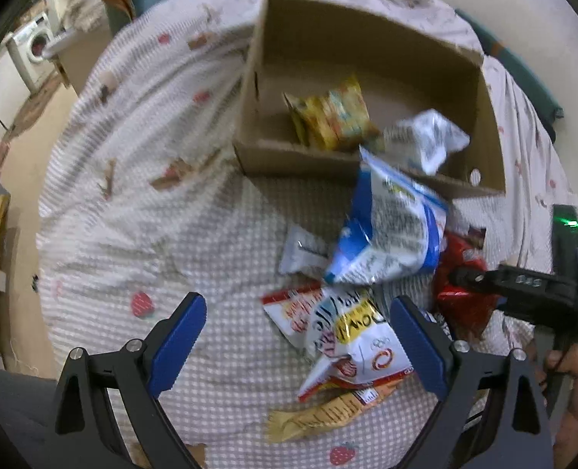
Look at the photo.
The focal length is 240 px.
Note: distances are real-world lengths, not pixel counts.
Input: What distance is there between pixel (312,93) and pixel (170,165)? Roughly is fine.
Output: 18 centimetres.
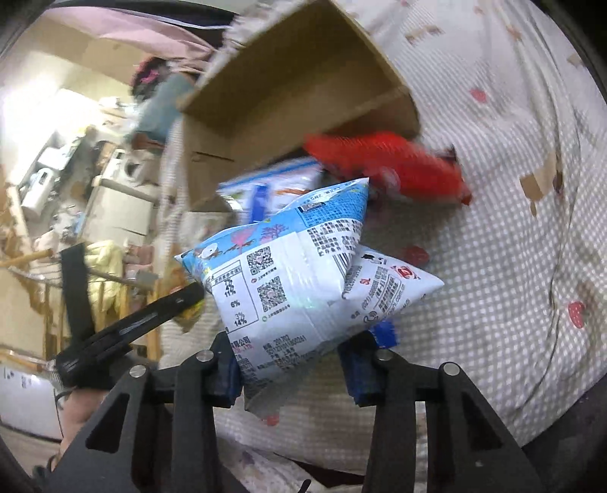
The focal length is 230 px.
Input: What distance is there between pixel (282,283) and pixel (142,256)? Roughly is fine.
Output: 245 centimetres.
